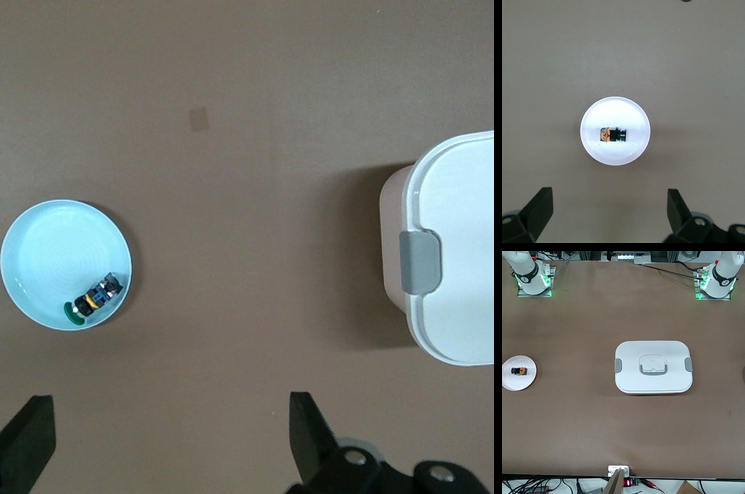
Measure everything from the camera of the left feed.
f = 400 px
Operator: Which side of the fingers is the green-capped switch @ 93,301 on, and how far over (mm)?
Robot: That's 132mm to the left.
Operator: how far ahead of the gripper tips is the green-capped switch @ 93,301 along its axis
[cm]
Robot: 36.7cm along the approach axis.
